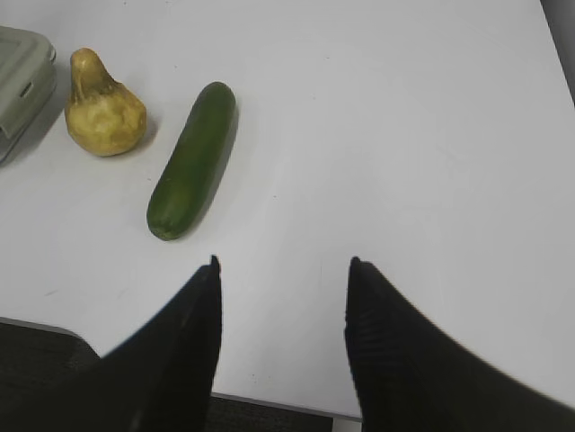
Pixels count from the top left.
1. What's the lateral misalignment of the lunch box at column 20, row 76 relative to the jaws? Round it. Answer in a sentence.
The TCP must translate sideways to align with the lunch box at column 20, row 76, by 0.22m to the left.
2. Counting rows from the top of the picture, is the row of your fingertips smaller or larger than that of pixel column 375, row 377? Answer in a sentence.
The row number is smaller for the fingertips.
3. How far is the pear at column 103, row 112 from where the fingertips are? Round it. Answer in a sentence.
The pear at column 103, row 112 sits 0.31m from the gripper's fingertips.
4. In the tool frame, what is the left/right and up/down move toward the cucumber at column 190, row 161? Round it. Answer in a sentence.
The sideways and vertical offset from the gripper's axis to the cucumber at column 190, row 161 is 0.07m to the left and 0.05m down.
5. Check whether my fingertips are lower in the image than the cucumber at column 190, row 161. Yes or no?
Yes.
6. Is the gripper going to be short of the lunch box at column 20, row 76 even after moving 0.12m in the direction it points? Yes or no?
yes
